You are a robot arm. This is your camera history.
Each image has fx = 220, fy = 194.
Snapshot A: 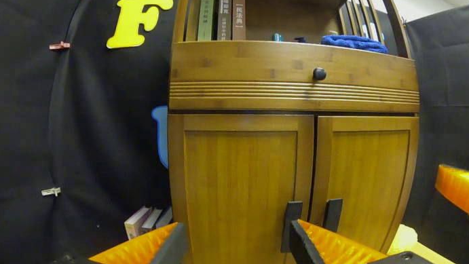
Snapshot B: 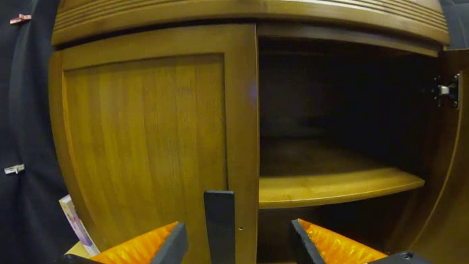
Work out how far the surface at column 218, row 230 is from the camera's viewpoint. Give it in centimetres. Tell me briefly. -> I'd estimate 21.6 cm.
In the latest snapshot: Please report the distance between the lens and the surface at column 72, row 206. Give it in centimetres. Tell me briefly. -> Somewhere near 41.5 cm.
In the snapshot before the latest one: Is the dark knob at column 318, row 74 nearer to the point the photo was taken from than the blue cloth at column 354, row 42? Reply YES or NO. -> YES
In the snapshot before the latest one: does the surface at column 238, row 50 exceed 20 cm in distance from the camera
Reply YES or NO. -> YES
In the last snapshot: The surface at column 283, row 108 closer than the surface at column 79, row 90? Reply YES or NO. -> NO
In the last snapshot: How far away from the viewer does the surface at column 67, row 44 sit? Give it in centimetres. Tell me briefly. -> The surface at column 67, row 44 sits about 20.2 cm away.
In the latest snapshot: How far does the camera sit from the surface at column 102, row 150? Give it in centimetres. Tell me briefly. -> Looks like 23.5 cm.
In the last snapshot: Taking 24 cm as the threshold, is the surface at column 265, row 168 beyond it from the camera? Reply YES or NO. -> YES
